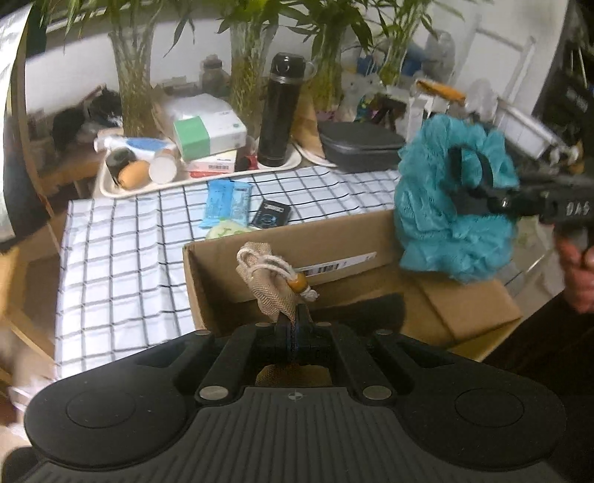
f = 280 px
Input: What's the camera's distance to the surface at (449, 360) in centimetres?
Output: 6.9 cm
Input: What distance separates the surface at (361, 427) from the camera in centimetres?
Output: 4.8 cm
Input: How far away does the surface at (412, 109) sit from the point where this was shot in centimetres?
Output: 63.7 cm
